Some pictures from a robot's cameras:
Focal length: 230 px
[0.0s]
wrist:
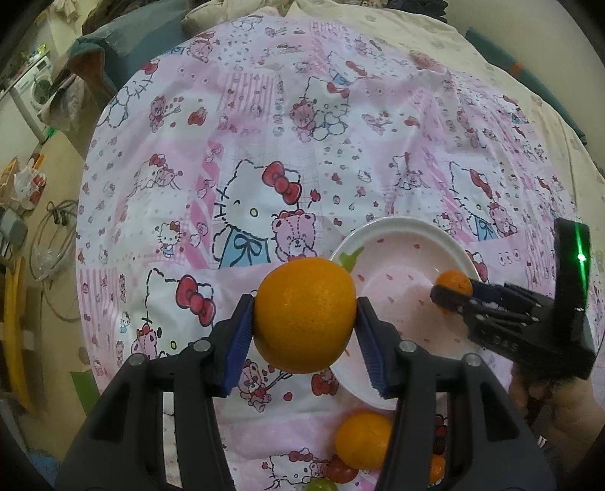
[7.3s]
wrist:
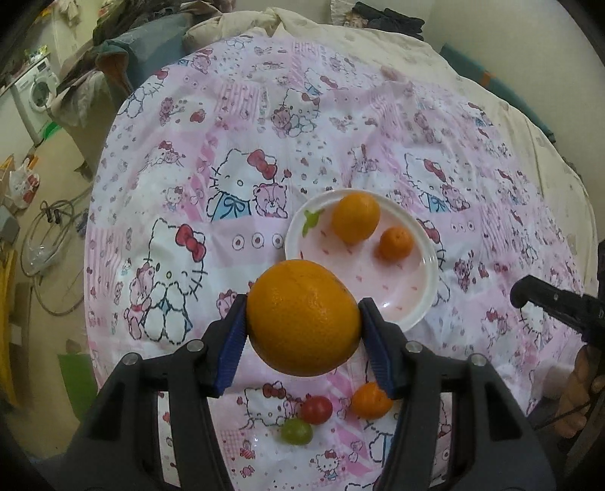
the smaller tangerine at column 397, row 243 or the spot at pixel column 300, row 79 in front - the smaller tangerine at column 397, row 243
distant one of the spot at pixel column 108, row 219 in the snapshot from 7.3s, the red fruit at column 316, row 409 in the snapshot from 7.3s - the spot at pixel column 108, row 219 in the snapshot from 7.3s
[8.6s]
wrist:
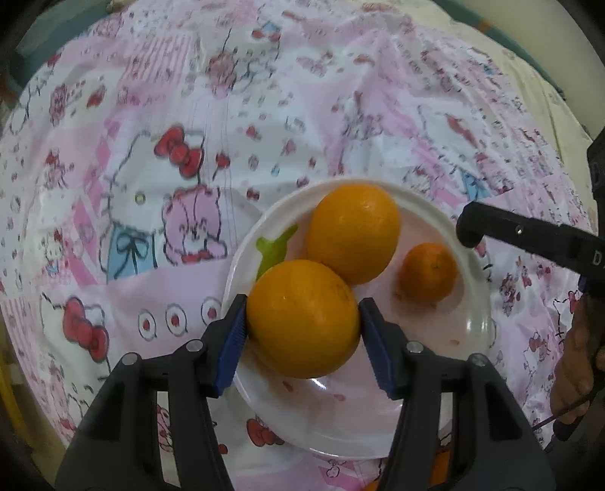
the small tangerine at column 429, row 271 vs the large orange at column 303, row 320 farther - the small tangerine
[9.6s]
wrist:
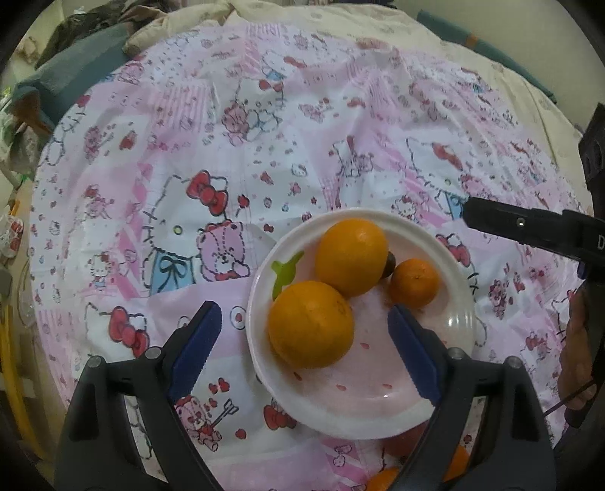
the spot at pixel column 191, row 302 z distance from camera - 16.6 centimeters
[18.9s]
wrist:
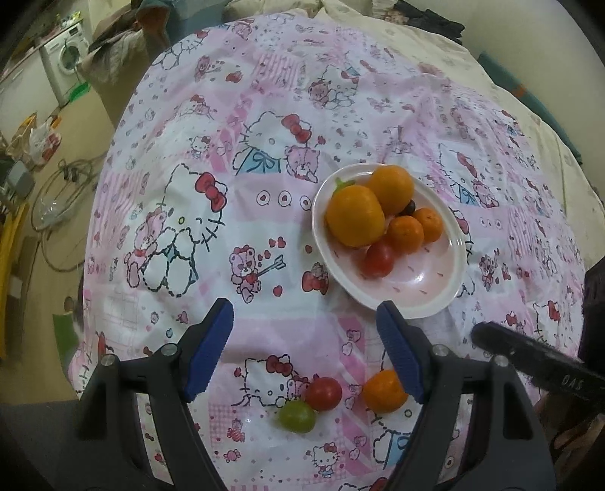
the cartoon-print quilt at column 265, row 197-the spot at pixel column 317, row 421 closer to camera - the spot at pixel column 317, row 421
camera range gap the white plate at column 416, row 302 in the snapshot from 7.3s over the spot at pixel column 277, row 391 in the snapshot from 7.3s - 5.8 centimeters
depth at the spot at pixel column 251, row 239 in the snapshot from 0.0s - 22.3 centimeters
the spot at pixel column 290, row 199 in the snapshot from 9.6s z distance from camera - 21.8 centimeters
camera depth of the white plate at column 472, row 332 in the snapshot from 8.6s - 14.1 centimeters
